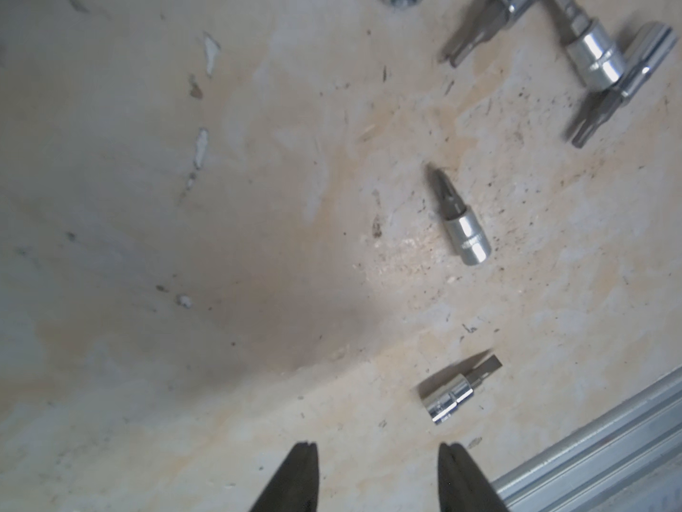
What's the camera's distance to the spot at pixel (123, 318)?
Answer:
Estimated at 3.9 inches.
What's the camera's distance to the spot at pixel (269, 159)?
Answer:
Estimated at 3.7 inches.
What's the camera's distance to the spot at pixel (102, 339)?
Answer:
Estimated at 4.0 inches.
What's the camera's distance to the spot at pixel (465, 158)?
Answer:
Estimated at 4.1 inches.
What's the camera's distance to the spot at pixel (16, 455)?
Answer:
Estimated at 4.3 inches.
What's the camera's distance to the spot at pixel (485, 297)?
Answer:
Estimated at 4.9 inches.
